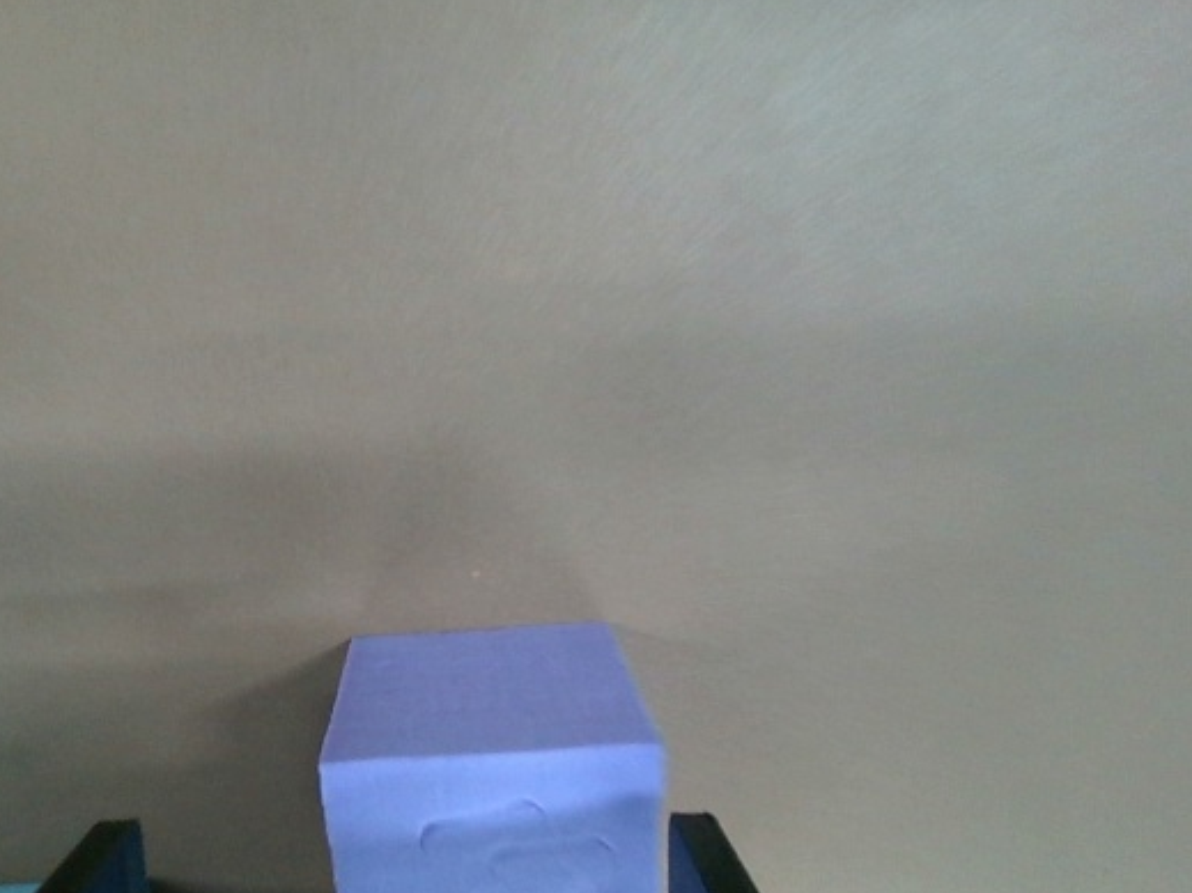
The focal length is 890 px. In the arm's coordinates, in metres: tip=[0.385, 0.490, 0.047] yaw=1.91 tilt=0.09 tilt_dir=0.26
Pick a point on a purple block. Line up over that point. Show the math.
Purple block: pixel (499, 827)
Where the gripper would land: (408, 831)
Error right in the image ≈ 0.017 m
Error up in the image ≈ 0.008 m
Image right, in the arm's axes = (cos(yaw), sin(yaw)) = (cos(1.91), sin(1.91)) = (-0.333, 0.943)
Image up, in the arm's axes = (-sin(yaw), cos(yaw)) = (-0.943, -0.333)
Move = error right * image right + error up * image up = 0.017 * (-0.333, 0.943) + 0.008 * (-0.943, -0.333) = (-0.013, 0.013) m
Target = tip + move = (0.385, 0.490) + (-0.013, 0.013) = (0.372, 0.503) m
Length of the move = sqrt((-0.013)^2 + 0.013^2) = 0.018 m
Lined up before moving (within 0.02 m)? 0.018 < 0.02, so yes
